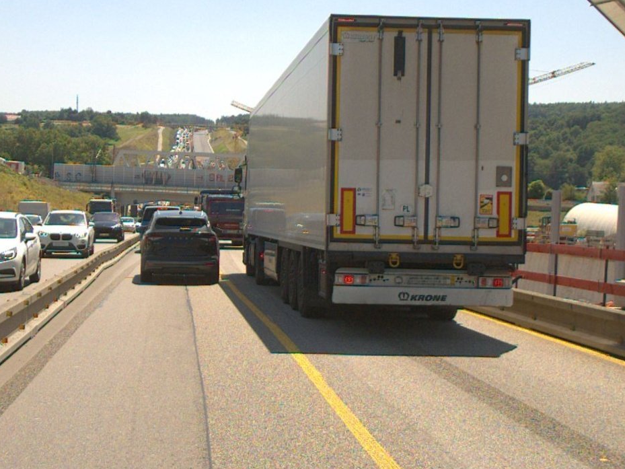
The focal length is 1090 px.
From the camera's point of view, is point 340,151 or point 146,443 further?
point 340,151

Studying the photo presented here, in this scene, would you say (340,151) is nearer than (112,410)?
No

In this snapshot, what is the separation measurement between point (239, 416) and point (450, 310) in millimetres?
8748

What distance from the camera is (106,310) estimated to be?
17.1 m

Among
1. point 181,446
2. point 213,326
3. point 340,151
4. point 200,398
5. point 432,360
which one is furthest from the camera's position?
point 213,326

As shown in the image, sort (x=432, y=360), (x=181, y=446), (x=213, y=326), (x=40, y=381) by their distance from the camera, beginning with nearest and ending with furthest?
(x=181, y=446) → (x=40, y=381) → (x=432, y=360) → (x=213, y=326)

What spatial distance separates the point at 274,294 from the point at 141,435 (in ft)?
46.0

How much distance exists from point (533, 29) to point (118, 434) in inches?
336

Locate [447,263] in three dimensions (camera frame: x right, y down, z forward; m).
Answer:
(1.89, 0.39, 15.74)

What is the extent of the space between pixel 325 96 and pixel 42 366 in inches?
219

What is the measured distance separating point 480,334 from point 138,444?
337 inches

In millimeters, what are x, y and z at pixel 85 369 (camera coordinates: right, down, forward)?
(-2224, 1264, 10499)

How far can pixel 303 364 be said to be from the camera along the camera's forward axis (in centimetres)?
1138

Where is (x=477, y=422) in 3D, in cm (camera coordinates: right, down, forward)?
(124, 136, 846)

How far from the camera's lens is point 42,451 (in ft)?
22.7

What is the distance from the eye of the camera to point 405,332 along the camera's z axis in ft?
48.9

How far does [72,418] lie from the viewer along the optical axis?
7.94m

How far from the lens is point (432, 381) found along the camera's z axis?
10467 millimetres

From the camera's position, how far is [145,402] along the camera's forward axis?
28.7 feet

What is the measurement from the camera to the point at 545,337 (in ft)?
48.7

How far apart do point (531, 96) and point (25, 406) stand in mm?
7979

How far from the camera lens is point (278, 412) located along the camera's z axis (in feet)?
28.0

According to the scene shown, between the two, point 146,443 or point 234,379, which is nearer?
point 146,443
